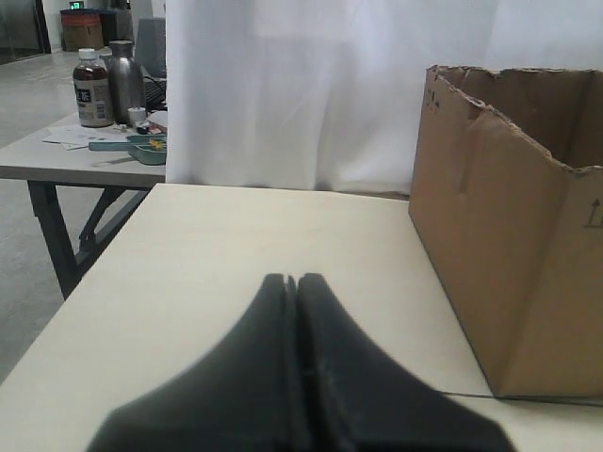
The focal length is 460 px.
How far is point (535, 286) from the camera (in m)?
0.327
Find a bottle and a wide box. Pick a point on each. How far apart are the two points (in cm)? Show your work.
Bottle: at (93, 88), depth ~ 98.7 cm
Wide box: at (509, 246), depth ~ 35.5 cm
Difference across the image ~ 65.6 cm
Depth difference = 98.7 - 35.5 = 63.2 cm
Distance = sqrt(difference across the image**2 + depth difference**2) = sqrt(65.6**2 + 63.2**2) = 91.1 cm
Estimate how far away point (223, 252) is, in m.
0.557
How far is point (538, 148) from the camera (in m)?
0.316
